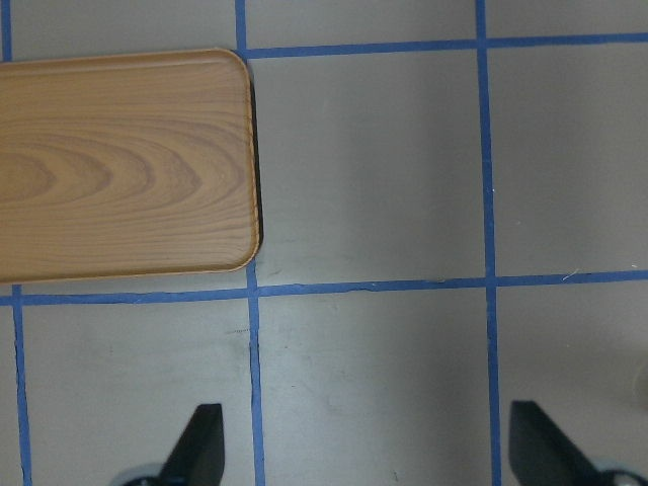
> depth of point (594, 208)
47.4 centimetres
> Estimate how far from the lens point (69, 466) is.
48.4 centimetres
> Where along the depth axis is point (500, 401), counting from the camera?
47.8 centimetres
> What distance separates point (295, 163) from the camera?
47.6 centimetres
